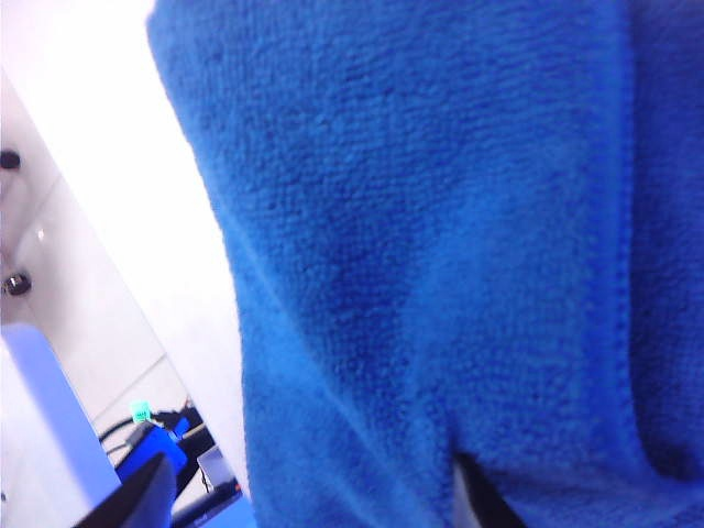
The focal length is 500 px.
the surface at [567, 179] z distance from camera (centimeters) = 10.9
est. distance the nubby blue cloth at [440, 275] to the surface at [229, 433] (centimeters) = 11.8
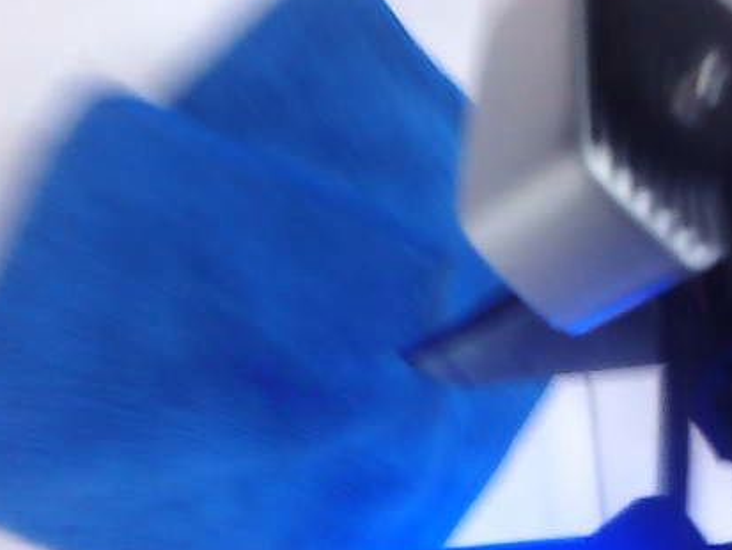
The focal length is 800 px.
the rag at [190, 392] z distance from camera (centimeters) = 21.9
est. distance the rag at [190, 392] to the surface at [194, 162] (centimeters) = 6.5
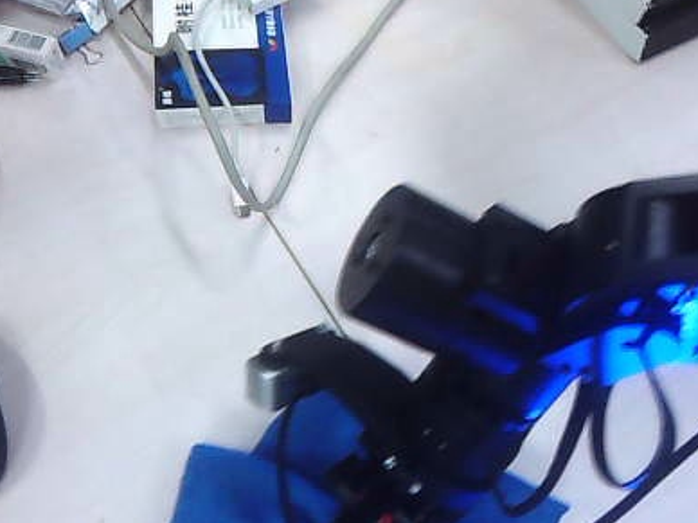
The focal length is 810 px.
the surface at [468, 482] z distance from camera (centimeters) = 37.8
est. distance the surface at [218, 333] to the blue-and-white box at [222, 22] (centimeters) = 25.0
